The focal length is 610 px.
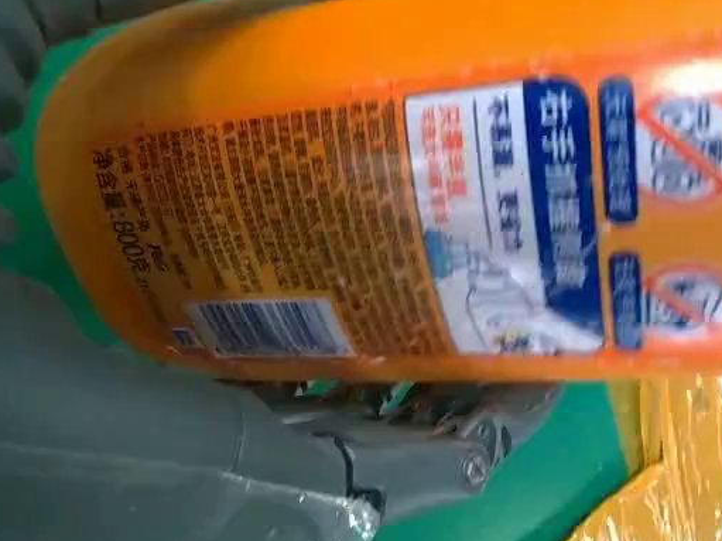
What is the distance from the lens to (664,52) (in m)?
0.072

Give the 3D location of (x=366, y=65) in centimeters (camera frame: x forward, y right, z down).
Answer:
(8.9, 0.1, -3.0)

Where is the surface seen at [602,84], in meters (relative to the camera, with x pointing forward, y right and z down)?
(0.075, 0.031, -0.024)

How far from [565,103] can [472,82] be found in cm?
1.3

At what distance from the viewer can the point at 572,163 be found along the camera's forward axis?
3.14 inches

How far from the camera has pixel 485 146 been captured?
0.273 ft

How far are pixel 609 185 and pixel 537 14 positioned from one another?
25mm

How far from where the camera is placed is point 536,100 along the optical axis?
79mm

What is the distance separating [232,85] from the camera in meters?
0.099

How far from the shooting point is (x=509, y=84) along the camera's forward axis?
8.0cm

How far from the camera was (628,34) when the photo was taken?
7.4cm

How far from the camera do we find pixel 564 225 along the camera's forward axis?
8.4 centimetres

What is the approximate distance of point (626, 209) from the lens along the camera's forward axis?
0.080 metres

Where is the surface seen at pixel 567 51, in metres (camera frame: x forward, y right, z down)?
(0.077, 0.027, -0.028)
